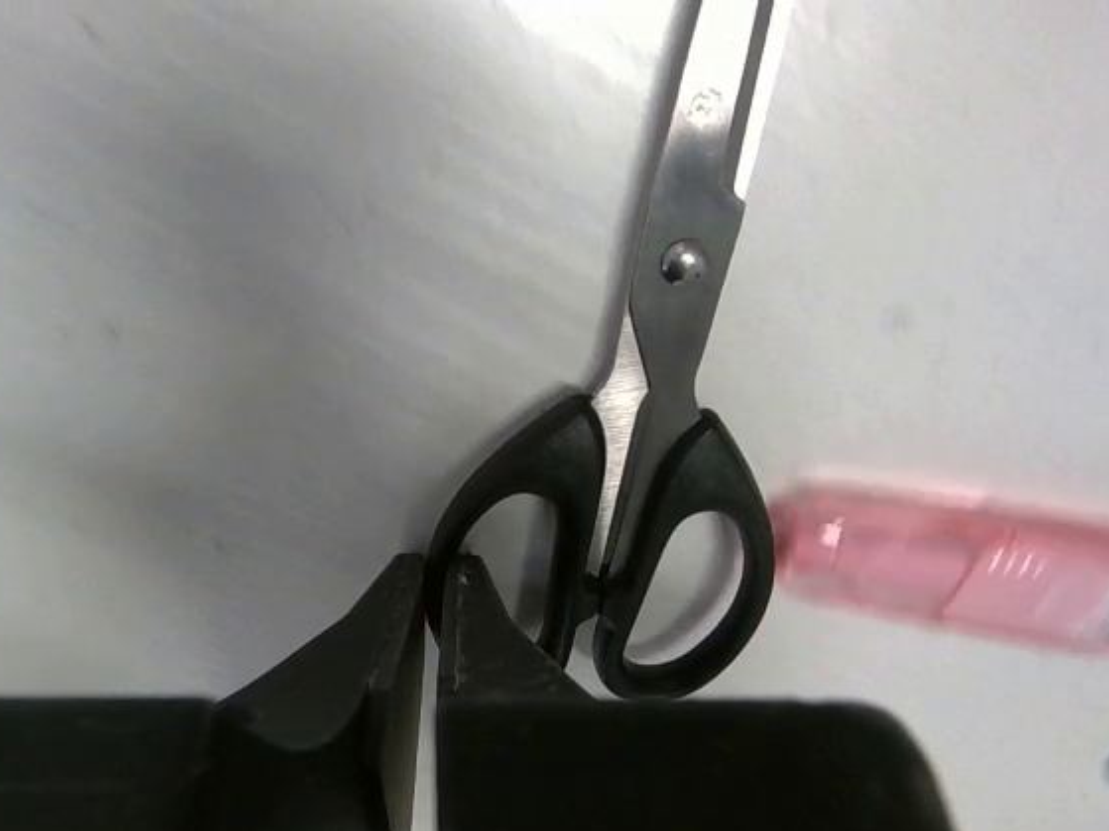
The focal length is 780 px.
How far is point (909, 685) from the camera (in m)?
0.177
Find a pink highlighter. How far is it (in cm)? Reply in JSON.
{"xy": [981, 566], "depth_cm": 14.8}
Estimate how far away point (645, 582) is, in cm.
14.0
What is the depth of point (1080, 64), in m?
0.111
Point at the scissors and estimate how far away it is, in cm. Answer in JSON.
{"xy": [627, 457], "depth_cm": 13.1}
